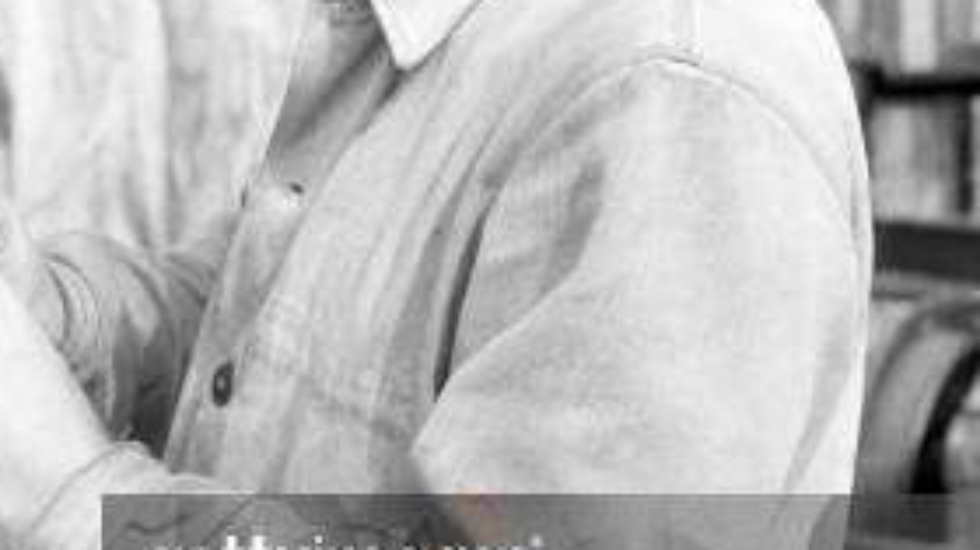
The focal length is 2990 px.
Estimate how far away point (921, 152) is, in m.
7.094
